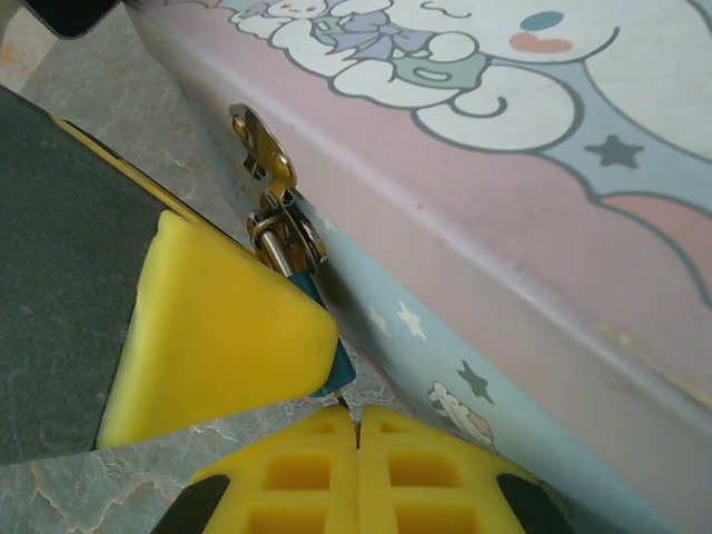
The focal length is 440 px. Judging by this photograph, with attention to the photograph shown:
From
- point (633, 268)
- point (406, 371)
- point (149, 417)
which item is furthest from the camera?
point (406, 371)

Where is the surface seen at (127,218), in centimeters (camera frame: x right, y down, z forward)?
(-3.3, -0.6, 6.1)

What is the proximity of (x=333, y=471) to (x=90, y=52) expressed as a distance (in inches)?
20.74

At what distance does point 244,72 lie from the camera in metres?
0.07

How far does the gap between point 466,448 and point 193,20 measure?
0.10 metres

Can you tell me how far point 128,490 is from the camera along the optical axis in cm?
21.1

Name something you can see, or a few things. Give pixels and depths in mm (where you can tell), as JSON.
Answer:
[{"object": "teal padlock", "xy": [342, 365], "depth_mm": 87}, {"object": "key", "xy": [343, 402]}, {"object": "brass hasp", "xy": [265, 150], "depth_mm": 77}]

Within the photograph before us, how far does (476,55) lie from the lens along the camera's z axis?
0.07 meters

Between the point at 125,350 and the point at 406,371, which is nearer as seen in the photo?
the point at 125,350

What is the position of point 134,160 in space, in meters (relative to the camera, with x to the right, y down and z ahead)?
(-0.169, -0.076, 0.321)

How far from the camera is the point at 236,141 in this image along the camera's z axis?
94 millimetres

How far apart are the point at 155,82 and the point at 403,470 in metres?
0.38

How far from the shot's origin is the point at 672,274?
0.04 meters

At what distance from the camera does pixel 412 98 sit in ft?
0.20

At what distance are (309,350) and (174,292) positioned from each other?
27mm

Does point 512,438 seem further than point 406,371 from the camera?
No

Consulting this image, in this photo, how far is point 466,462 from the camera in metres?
0.07

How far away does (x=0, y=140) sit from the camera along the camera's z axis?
0.06 meters
